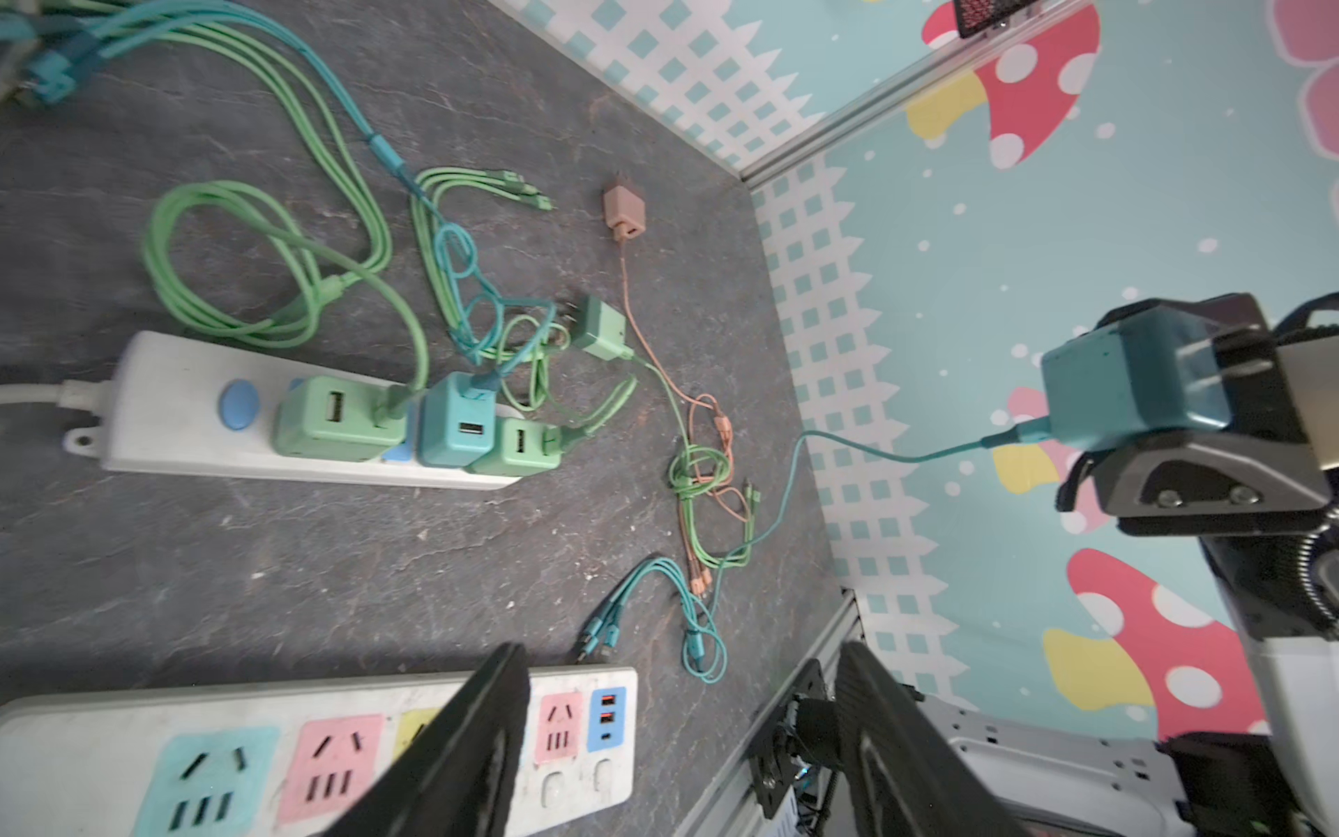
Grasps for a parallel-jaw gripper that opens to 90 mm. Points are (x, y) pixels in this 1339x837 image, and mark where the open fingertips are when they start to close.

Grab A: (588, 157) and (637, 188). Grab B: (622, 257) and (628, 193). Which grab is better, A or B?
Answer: B

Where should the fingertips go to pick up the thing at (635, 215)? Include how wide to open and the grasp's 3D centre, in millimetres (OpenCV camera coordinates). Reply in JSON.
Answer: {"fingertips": [[607, 176], [621, 252]], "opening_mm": 82, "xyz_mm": [-68, -189, 499]}

